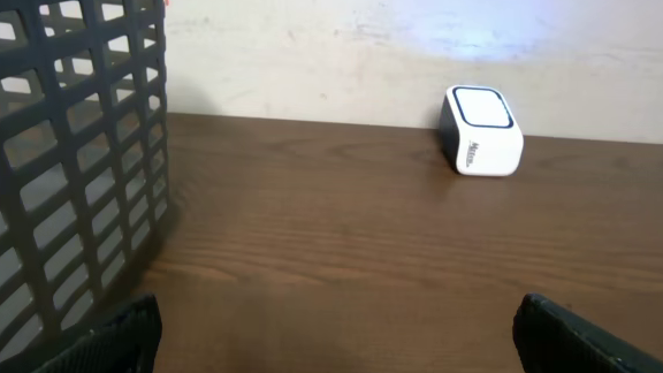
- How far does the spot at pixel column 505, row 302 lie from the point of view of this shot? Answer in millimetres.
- 322 millimetres
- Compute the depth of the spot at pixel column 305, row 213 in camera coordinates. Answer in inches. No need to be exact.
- 16 inches
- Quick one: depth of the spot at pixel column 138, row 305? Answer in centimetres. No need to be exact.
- 9 centimetres
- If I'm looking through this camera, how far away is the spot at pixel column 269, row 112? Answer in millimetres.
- 614 millimetres
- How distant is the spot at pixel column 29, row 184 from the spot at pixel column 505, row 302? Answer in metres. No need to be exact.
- 0.34 metres
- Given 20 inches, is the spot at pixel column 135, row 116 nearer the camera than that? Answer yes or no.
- Yes
